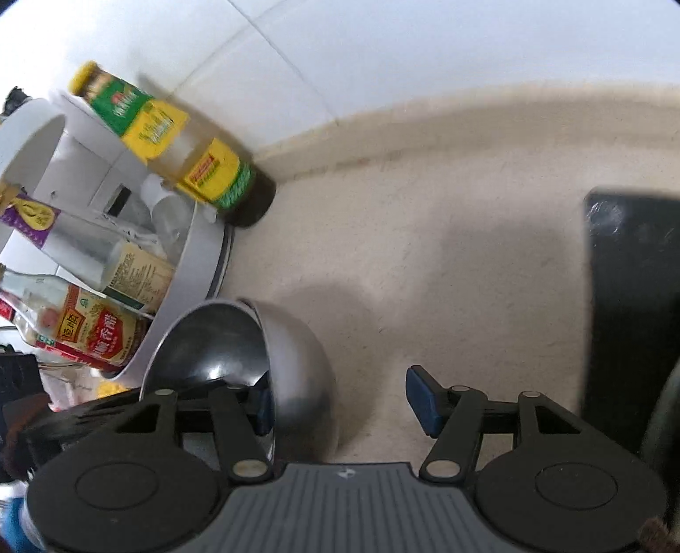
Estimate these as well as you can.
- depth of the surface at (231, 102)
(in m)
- 0.290 m
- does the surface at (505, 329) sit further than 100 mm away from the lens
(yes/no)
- Yes
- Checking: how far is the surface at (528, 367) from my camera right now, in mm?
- 149 mm
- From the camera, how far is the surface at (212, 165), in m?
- 0.299 m
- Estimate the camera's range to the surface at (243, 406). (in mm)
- 80 mm
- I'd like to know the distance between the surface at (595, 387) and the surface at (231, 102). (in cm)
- 37.8 cm
